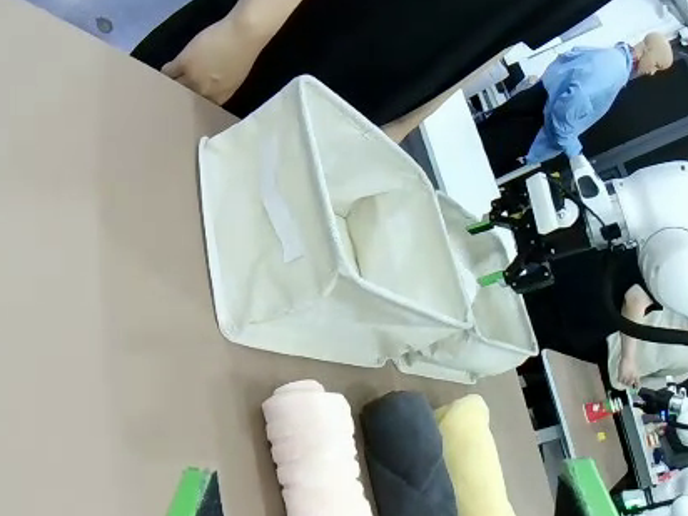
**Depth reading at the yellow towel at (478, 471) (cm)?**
70.5 centimetres.

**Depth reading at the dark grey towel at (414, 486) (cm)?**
56.2 centimetres.

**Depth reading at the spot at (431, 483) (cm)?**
57.0 centimetres.

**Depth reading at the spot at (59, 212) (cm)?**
41.0 centimetres.

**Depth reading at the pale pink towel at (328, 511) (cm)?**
44.2 centimetres.

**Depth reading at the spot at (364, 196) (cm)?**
74.9 centimetres.

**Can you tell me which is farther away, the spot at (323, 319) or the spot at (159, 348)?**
The spot at (323, 319).

